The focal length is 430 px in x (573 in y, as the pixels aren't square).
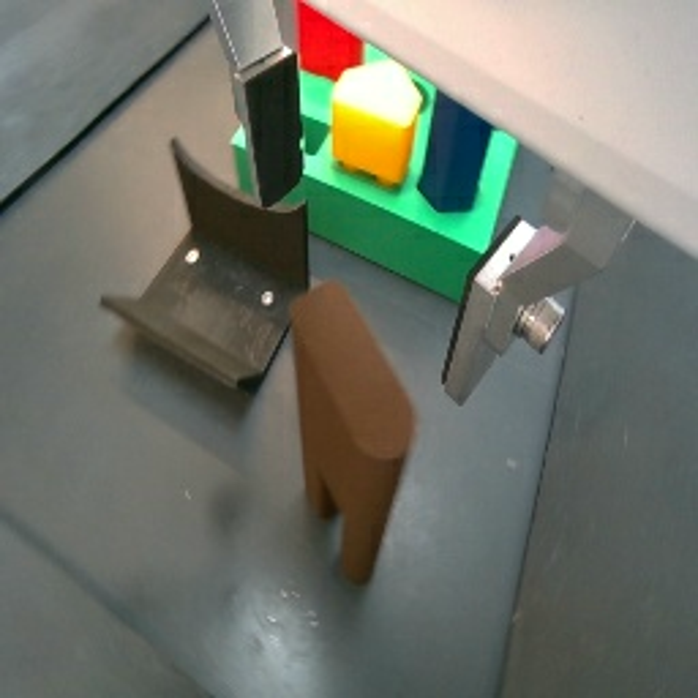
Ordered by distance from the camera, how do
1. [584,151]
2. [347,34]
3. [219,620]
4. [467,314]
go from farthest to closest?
[347,34], [219,620], [467,314], [584,151]

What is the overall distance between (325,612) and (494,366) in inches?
7.50

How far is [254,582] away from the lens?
26.7cm

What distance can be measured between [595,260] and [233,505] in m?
0.255

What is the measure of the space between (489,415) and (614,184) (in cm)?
27.2

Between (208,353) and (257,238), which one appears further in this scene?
(257,238)

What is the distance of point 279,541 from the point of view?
279mm

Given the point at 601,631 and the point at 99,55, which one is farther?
the point at 99,55

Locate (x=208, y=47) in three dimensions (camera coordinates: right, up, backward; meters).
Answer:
(-0.166, 0.284, -0.530)

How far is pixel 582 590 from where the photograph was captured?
23.6 cm

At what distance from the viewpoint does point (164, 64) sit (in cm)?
51.2

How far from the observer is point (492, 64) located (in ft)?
0.234

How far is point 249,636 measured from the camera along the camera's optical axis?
254 mm

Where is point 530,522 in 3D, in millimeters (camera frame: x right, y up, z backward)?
(129, -89, -289)

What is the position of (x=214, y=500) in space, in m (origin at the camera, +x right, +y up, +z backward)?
(-0.086, -0.077, -0.289)

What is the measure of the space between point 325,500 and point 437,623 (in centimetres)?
8.9

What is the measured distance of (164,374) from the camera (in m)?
0.328

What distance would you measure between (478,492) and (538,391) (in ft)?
0.281

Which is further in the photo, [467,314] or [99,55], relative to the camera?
[99,55]

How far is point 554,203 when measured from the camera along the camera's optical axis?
0.302 feet

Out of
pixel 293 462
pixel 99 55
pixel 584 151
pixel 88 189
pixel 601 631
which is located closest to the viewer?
pixel 584 151

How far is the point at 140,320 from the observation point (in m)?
0.303

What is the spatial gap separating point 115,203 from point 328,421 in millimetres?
343
